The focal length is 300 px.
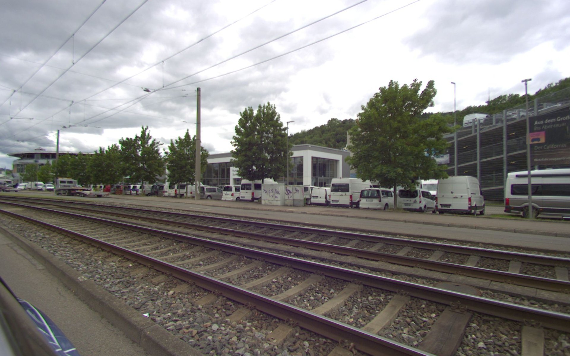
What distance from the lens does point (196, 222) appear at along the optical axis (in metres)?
11.4

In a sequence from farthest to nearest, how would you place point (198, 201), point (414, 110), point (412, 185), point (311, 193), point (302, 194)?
1. point (198, 201)
2. point (311, 193)
3. point (302, 194)
4. point (414, 110)
5. point (412, 185)

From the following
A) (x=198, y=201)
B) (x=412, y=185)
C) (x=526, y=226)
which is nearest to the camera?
(x=526, y=226)

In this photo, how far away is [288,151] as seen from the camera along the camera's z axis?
25.3 meters

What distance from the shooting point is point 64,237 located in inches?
311

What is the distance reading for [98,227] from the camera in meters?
9.83

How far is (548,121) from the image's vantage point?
23546 mm

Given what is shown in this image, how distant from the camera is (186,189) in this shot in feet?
114

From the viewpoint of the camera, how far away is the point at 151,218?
1203 cm

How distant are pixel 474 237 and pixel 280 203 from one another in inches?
579

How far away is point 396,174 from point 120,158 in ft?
127

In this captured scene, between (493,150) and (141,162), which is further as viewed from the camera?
(141,162)

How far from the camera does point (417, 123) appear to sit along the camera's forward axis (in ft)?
57.9

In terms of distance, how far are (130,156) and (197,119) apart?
53.3 feet

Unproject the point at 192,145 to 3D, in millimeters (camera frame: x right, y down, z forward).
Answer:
(-10363, -3576, 34771)

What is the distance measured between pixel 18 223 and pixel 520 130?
37198 mm

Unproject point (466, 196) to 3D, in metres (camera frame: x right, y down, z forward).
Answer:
(10.99, 1.10, 17.49)

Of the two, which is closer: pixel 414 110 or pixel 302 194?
pixel 414 110

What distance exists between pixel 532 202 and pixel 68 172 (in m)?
75.8

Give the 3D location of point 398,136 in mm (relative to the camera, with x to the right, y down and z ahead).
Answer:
(6781, -2262, 17058)

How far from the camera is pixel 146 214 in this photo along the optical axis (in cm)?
1448

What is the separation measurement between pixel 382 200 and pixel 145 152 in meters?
32.0
